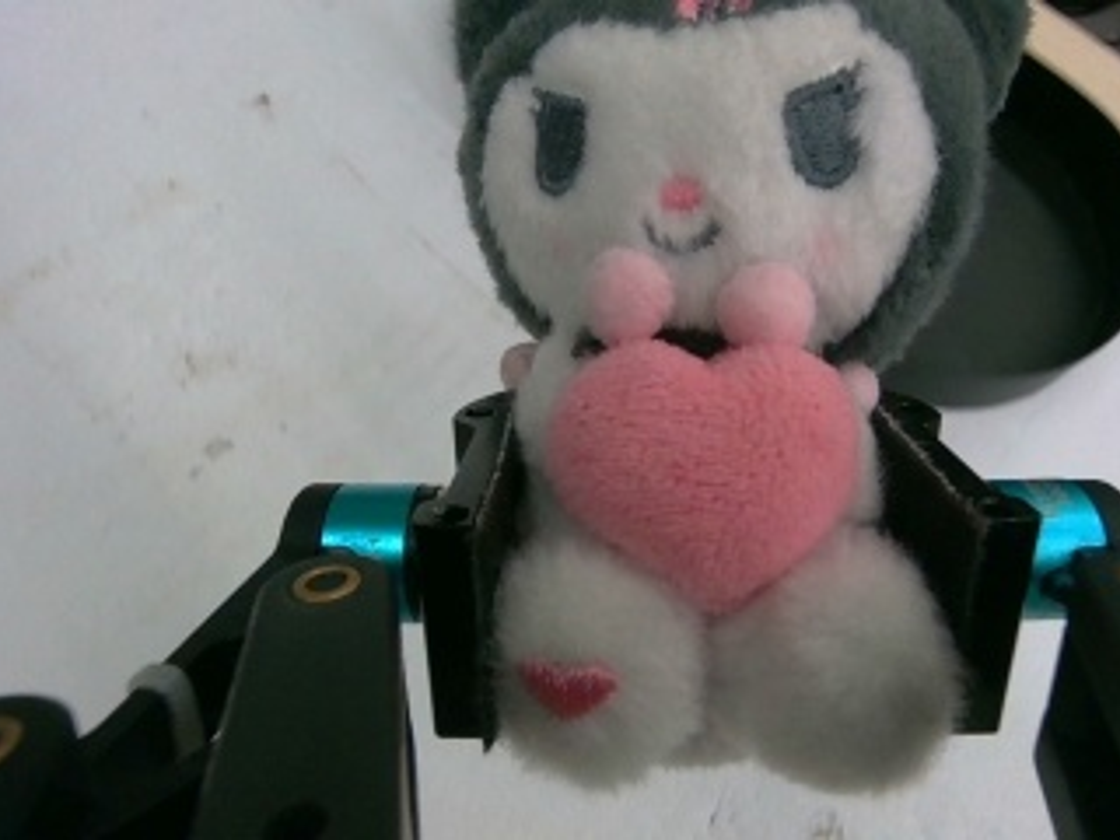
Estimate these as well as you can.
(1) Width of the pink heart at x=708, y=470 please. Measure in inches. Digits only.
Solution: 1.2
